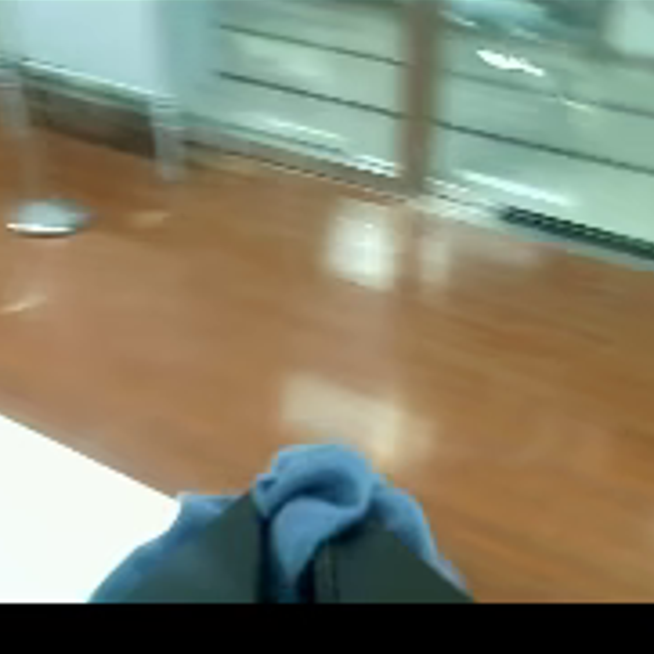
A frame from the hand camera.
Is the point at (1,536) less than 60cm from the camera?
no

